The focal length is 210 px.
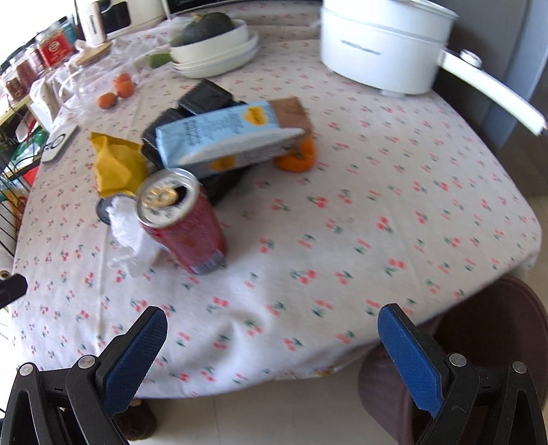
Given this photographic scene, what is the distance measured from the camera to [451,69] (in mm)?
243

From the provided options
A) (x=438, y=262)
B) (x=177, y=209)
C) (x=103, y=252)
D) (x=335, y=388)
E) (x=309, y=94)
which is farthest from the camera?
(x=335, y=388)

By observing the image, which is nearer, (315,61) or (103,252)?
(103,252)

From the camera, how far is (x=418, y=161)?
0.780 ft

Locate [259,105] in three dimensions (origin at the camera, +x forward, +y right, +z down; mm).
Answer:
(177, -11, -99)

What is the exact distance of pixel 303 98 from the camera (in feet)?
1.020

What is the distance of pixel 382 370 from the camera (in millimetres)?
248

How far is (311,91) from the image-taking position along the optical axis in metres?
0.321

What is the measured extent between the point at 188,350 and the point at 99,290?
125mm

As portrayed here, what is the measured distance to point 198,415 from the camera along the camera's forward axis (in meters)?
0.366

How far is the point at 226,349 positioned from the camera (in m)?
0.171

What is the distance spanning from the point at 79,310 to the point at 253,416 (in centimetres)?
36.9

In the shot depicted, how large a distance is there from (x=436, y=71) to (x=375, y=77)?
0.415ft

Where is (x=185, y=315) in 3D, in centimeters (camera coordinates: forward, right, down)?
(19.1, -7.6, 7.5)

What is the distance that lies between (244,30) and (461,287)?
0.500 meters

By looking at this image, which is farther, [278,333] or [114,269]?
[114,269]

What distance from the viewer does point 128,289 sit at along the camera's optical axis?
0.205 metres

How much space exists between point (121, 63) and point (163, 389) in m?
0.628

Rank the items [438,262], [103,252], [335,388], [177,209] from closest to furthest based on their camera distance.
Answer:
[177,209], [438,262], [103,252], [335,388]

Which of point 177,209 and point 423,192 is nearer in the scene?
point 177,209

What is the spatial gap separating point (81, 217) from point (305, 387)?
1.577ft

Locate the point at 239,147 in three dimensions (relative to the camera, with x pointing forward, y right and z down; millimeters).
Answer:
(171, -25, -60)

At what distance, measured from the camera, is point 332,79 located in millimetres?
337
